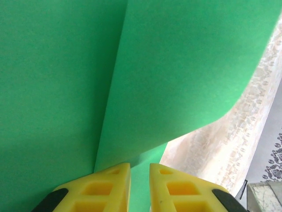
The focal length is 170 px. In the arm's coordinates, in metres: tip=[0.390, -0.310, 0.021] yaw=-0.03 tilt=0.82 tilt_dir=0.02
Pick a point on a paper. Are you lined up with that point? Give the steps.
Paper: at (185, 66)
Spot straight below the gripper: (135, 168)
Gap right in the image: about 0.012 m
Gap up in the image: about 0.056 m
Image right, in the arm's axes = (cos(yaw), sin(yaw)) = (cos(-0.03), sin(-0.03)) = (1.000, -0.030)
Image up, in the arm's axes = (-sin(yaw), cos(yaw)) = (0.030, 1.000)
Move = gap right * image right + gap up * image up = 0.012 * (1.000, -0.030) + 0.056 * (0.030, 1.000) = (0.014, 0.056) m
Target = tip + move = (0.390, -0.310) + (0.014, 0.056) = (0.404, -0.254) m
Length of the move = sqrt(0.014^2 + 0.056^2) = 0.058 m
Lined up (within 0.02 m)? 0.058 >= 0.02, so no
